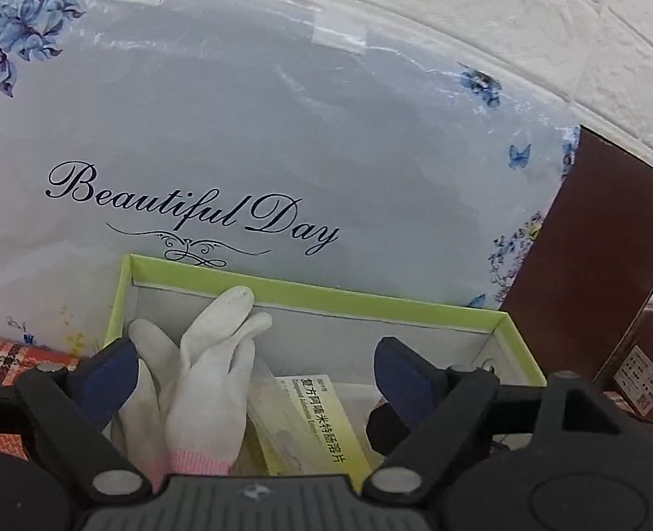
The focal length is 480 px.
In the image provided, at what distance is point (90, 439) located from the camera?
0.069 metres

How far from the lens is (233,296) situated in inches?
10.96

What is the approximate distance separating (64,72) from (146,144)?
0.059m

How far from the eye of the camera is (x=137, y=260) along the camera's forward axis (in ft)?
0.864

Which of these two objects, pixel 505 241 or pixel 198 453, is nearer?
pixel 198 453

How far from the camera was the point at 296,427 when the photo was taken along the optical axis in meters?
0.288

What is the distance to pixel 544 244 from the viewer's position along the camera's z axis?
33.5 centimetres

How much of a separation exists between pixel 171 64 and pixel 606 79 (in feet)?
1.009

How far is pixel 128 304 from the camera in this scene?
25.4cm

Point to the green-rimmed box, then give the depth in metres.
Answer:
(326, 299), 0.303 metres

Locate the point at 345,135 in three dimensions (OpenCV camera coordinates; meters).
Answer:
(0.011, -0.071, 0.253)

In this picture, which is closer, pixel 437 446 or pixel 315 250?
pixel 437 446

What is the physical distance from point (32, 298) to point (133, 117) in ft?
0.488

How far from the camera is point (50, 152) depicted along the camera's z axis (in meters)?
0.219

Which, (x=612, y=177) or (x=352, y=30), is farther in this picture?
(x=612, y=177)

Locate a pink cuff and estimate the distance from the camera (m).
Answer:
(199, 463), 0.222 m

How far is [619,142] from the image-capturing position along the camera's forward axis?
1.066ft

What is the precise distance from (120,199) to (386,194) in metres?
0.155

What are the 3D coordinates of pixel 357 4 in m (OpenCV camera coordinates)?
(0.021, -0.144, 0.235)
